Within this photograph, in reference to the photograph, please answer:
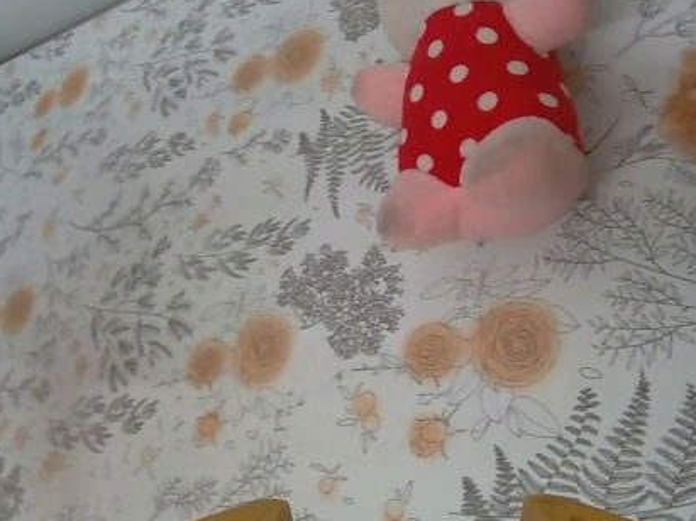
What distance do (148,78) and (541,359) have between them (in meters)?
0.398

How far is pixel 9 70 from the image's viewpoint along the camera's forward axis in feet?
2.292

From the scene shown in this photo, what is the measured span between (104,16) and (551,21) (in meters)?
0.483

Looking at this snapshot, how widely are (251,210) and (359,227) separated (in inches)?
3.41

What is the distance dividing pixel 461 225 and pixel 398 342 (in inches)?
2.82

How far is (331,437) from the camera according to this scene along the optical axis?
324 mm

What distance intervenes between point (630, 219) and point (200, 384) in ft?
0.823

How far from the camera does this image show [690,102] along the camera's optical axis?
0.689 feet

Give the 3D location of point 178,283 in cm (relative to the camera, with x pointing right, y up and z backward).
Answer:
(-10.6, -1.5, -43.2)

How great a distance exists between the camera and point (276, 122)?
0.431 meters

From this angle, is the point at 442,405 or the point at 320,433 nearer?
the point at 442,405

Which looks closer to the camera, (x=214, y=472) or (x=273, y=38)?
(x=214, y=472)

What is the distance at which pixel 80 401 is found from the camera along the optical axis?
449 millimetres

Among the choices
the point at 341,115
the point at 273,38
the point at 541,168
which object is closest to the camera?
the point at 541,168

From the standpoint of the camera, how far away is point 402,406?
30.8cm

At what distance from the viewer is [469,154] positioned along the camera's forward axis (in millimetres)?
244

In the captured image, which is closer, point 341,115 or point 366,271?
point 366,271

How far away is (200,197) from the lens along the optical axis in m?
0.450

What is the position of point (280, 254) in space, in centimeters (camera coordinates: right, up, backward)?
(-3.8, 0.3, -38.8)

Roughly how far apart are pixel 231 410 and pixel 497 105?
8.55 inches

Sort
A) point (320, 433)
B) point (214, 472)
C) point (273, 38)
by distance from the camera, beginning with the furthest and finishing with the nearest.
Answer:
point (273, 38)
point (214, 472)
point (320, 433)

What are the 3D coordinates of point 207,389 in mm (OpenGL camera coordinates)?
(-79, -74, -384)

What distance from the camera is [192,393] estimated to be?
1.283ft
